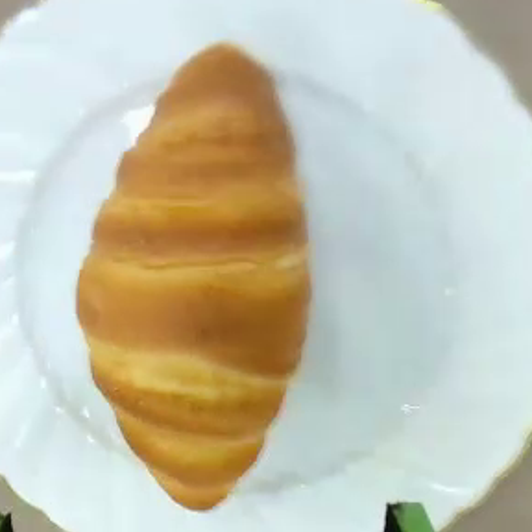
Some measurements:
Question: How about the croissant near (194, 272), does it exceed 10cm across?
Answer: No.

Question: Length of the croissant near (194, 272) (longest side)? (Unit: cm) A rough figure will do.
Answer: 12

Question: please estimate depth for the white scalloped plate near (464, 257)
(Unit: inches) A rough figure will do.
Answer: 8

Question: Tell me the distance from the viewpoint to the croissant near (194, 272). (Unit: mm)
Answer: 169

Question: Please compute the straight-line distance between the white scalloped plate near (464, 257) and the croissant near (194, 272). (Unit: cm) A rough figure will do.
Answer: 9

